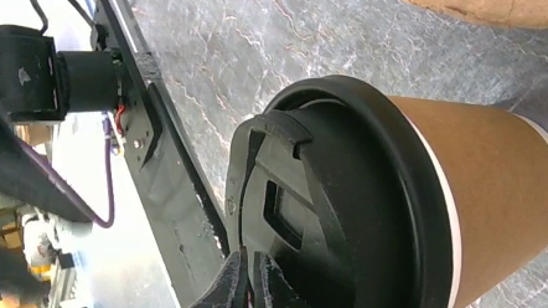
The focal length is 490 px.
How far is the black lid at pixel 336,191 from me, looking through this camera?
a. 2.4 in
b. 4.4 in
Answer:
b. 4.4 in
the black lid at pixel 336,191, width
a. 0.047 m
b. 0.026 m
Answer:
a. 0.047 m
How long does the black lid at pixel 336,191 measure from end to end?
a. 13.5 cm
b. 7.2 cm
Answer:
b. 7.2 cm
